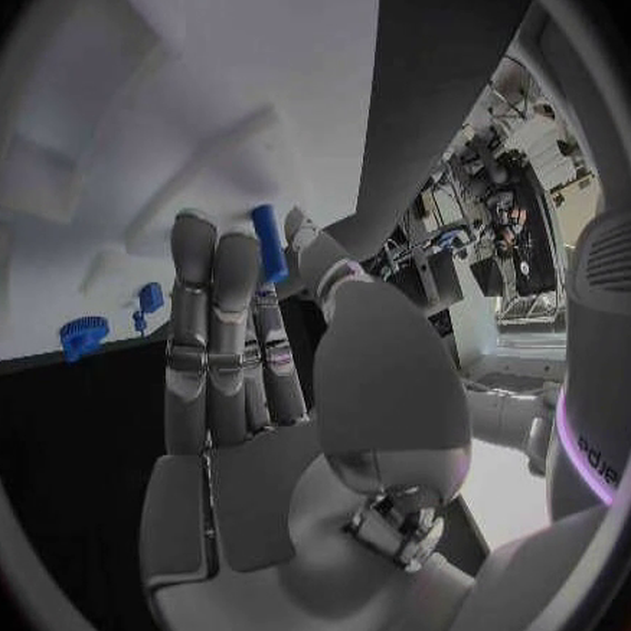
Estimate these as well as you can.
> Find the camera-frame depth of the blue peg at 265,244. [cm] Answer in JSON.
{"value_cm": 12.1}
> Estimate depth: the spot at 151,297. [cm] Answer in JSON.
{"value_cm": 13.1}
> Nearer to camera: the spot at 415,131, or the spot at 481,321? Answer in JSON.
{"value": "spot at 415,131"}
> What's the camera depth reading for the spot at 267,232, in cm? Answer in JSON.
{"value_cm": 12.2}
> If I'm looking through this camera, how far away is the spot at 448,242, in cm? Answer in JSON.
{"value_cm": 121.4}
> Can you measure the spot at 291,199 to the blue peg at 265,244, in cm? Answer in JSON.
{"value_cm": 4.6}
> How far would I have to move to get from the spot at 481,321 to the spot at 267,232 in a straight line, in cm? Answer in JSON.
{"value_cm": 361.1}
